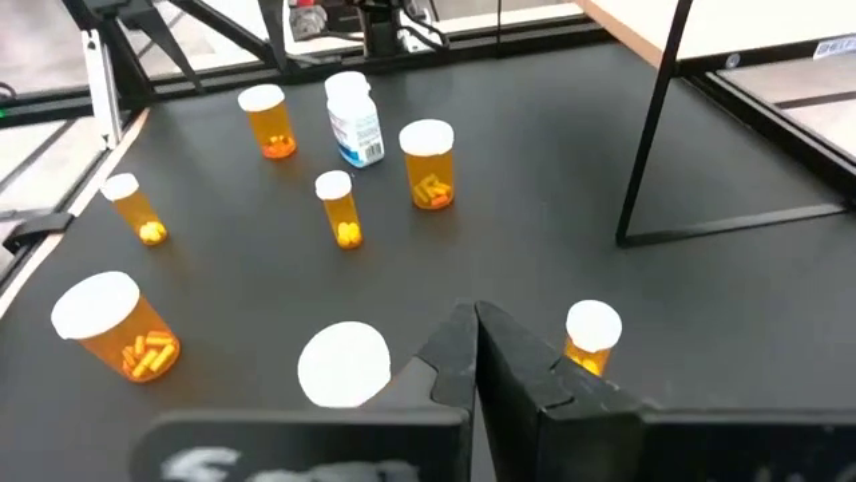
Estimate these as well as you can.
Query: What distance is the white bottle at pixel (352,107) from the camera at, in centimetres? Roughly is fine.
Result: ~42 cm
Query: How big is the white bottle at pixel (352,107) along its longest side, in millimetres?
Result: ~94 mm
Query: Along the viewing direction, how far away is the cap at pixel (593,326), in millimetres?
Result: ~224 mm
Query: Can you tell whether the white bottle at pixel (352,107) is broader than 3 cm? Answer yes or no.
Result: Yes
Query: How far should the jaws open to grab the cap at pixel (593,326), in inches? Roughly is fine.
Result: ~1 in
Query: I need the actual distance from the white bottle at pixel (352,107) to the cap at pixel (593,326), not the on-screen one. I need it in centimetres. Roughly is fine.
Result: ~30 cm
